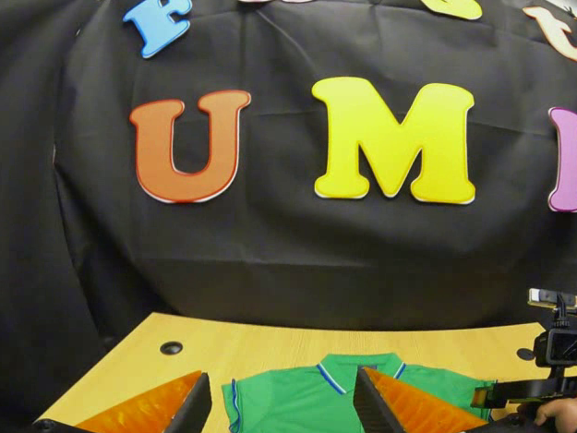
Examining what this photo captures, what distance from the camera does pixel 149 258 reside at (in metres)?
0.677

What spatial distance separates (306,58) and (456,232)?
54.1 centimetres

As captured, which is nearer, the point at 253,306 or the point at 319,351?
the point at 319,351

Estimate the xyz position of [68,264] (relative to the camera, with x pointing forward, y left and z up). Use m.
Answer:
(0.635, 0.602, -0.123)

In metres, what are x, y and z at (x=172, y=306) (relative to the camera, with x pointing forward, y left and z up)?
(0.690, 0.304, -0.255)

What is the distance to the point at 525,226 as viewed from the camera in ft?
1.679

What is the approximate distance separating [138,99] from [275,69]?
1.191 ft

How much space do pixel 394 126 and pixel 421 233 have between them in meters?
0.255

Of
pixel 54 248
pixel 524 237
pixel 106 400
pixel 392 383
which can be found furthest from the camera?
pixel 54 248

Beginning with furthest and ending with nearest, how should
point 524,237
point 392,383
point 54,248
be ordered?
point 54,248
point 524,237
point 392,383

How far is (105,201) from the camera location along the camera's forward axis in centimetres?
64.9

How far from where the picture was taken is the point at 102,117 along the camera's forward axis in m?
0.632

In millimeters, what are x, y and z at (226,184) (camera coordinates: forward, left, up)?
(634, 134, 83)

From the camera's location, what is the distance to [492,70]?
0.509 m

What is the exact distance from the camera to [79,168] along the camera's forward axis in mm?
624

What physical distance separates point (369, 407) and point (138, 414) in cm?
10.0

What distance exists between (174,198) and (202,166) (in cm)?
10.9

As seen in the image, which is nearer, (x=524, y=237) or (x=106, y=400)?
(x=106, y=400)

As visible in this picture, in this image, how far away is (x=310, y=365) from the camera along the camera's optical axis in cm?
49.5

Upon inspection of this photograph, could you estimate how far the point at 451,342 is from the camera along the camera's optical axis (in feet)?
1.708

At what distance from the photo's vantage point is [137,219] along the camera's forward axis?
67.3 centimetres

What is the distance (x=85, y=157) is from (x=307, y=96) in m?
0.573
